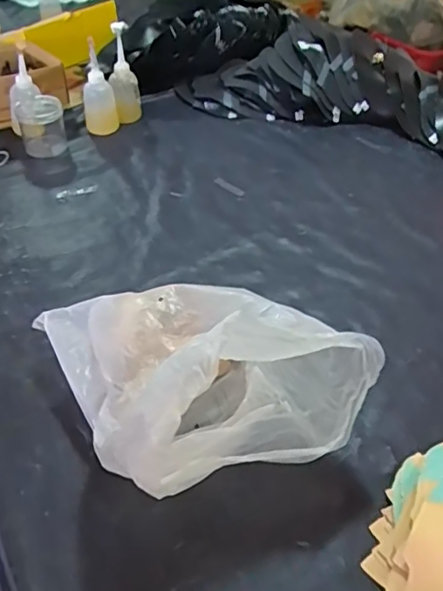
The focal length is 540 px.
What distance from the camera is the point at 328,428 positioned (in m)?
0.537

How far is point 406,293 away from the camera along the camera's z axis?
0.771m

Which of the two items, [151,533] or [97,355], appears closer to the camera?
[151,533]

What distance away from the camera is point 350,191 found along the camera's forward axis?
0.926 metres

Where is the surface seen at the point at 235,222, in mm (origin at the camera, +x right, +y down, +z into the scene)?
(23, -118, 860)

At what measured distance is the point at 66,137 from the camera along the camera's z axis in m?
1.033

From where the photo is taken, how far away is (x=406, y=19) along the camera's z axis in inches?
97.04

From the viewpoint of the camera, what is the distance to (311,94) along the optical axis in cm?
106.9

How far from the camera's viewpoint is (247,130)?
43.36 inches

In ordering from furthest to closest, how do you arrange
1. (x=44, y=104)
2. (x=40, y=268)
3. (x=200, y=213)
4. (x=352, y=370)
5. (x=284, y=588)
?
1. (x=44, y=104)
2. (x=200, y=213)
3. (x=40, y=268)
4. (x=352, y=370)
5. (x=284, y=588)

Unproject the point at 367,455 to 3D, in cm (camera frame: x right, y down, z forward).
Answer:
(15.2, 16.6, 57.7)

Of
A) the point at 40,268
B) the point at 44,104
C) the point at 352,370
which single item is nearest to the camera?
the point at 352,370

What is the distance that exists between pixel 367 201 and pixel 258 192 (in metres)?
0.189

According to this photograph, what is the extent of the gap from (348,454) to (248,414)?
130mm

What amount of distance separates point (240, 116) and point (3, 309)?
2.153 feet

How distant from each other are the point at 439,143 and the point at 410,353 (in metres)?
0.526

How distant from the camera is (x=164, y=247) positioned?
82.7cm

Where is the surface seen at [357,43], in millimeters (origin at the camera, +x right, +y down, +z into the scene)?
(279, -516, 1064)

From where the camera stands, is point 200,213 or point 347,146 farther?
point 347,146

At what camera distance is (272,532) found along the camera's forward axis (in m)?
0.525

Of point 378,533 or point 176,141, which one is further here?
point 176,141

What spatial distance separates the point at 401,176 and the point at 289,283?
1.174ft

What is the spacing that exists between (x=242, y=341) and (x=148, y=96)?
86.3cm
